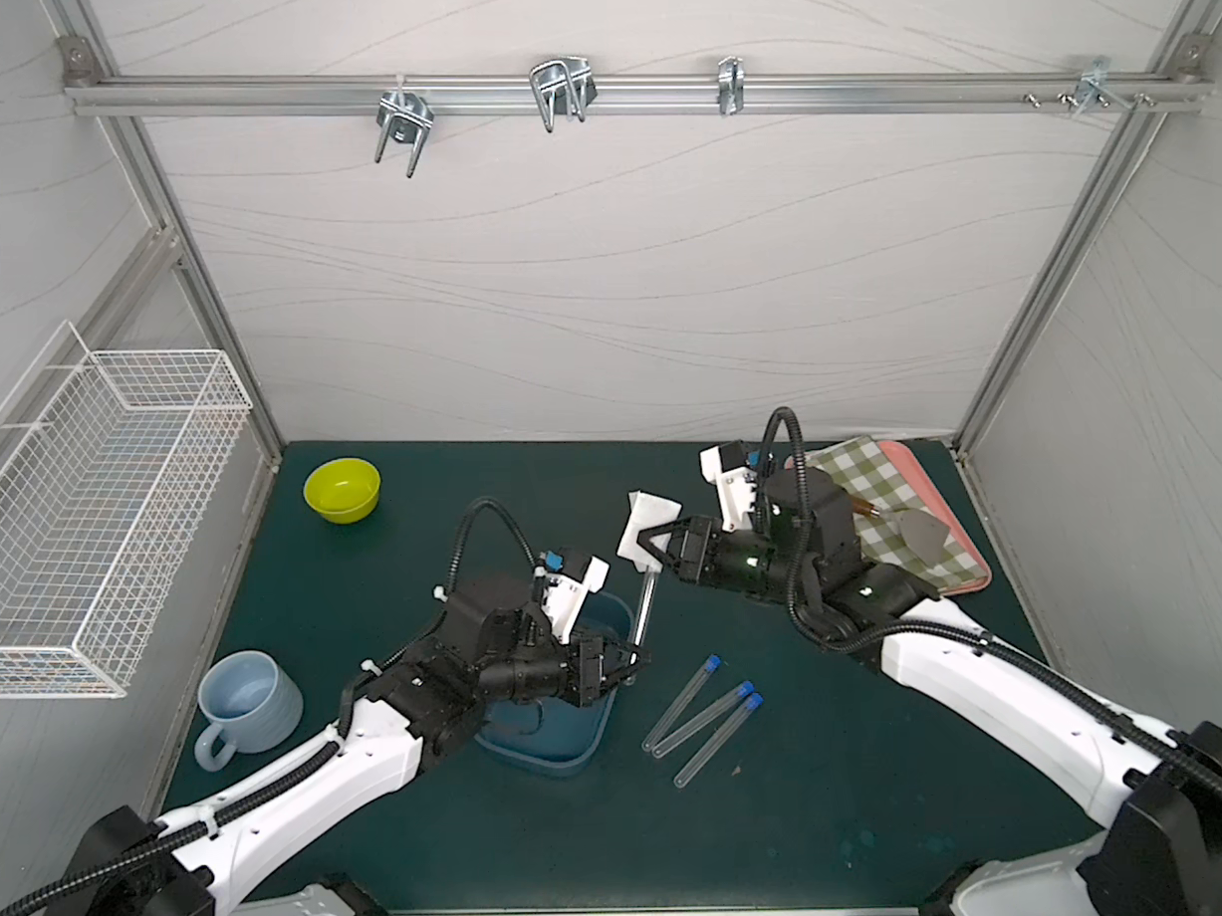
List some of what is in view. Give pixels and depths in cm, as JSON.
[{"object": "blue capped test tube", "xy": [714, 664], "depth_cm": 96.8}, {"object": "yellow green bowl", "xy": [342, 491], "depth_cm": 113.9}, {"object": "blue plastic tub", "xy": [547, 738], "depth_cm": 90.2}, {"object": "white wire basket", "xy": [28, 573], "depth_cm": 68.0}, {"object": "wooden handled metal spatula", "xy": [927, 532], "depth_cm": 110.4}, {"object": "aluminium cross rail", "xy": [409, 99], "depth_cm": 78.9}]
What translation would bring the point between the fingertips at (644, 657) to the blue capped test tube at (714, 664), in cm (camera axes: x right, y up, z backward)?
10.7, -5.2, -21.3
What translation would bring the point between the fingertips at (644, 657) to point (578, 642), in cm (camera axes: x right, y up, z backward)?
-6.7, 3.1, 8.5
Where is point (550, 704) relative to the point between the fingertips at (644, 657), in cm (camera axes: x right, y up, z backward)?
-9.4, -3.3, 6.0
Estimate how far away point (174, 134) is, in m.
0.87
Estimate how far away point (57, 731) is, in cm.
75.8
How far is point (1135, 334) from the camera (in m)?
0.90
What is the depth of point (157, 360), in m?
0.78
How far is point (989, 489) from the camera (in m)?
1.24
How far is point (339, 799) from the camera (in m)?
0.51
